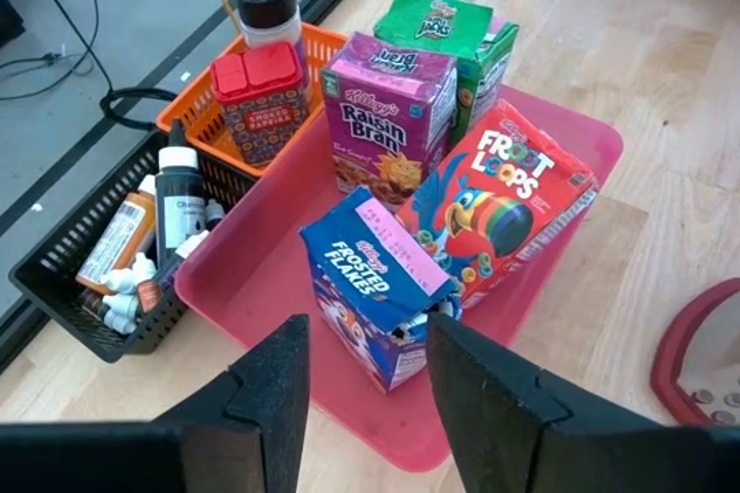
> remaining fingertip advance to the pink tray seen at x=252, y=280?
211 mm ahead.
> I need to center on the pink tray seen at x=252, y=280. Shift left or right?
My answer: left.
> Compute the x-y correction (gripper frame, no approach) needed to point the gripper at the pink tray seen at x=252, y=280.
It's 65 mm left and 80 mm down in the gripper's frame.
